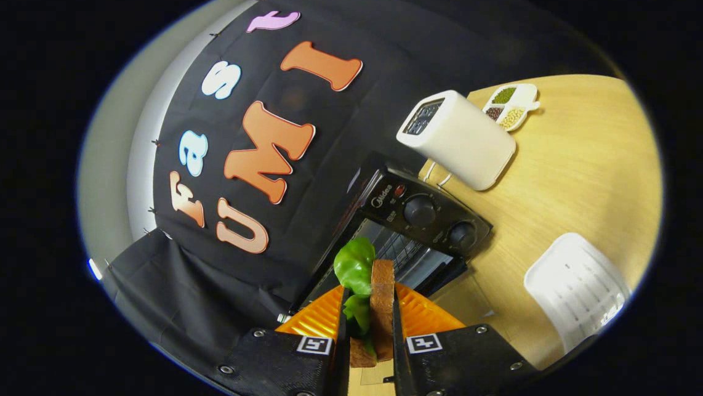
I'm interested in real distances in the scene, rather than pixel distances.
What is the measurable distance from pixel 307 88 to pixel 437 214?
0.59 metres

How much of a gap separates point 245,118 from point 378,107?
45.7 cm

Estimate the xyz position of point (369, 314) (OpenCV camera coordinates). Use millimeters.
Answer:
(9, 79, 100)

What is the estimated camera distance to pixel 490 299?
7.04 inches

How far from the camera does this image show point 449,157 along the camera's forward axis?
24.2 centimetres

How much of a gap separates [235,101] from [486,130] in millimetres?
760

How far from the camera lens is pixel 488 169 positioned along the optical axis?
0.776 ft

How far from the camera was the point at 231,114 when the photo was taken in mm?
582

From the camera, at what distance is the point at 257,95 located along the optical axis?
55.3cm

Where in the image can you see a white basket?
(577, 289)

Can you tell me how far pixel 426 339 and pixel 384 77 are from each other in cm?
67.7

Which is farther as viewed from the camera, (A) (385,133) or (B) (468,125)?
(A) (385,133)

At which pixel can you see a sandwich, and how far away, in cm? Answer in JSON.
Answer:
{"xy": [373, 304], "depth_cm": 10.3}

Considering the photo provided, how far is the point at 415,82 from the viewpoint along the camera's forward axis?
20.19 inches

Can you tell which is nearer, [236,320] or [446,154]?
[446,154]

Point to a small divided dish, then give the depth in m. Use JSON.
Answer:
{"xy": [512, 106], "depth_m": 0.259}

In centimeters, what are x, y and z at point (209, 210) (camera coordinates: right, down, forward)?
(-65.2, 6.0, 75.6)

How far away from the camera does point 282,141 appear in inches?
24.16

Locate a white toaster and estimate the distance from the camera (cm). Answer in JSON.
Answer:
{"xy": [460, 138], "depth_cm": 22.1}

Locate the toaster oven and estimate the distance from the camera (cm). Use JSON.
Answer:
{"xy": [417, 218], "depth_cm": 18.8}

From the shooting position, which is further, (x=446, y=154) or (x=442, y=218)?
(x=446, y=154)

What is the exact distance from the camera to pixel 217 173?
0.68 meters
